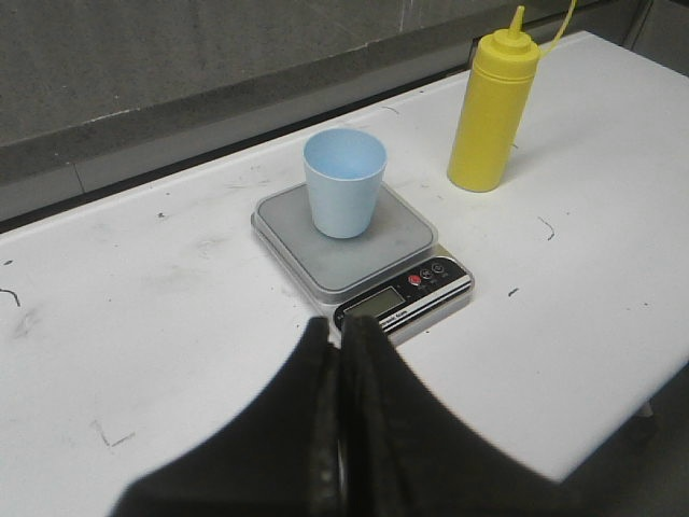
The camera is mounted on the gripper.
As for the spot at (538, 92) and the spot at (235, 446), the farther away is the spot at (538, 92).
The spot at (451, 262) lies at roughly 20.0 inches from the camera.
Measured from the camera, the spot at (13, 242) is 21.0 inches away.
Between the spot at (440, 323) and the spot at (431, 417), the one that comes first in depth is the spot at (431, 417).
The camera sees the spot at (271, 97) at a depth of 25.2 inches.
